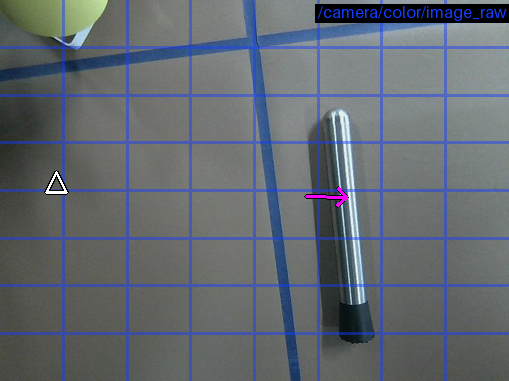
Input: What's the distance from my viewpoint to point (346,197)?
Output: That's 32.4 cm.
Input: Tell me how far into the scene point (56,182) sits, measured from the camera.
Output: Maybe 33.3 cm.
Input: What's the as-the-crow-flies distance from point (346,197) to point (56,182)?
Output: My estimate is 26.0 cm.
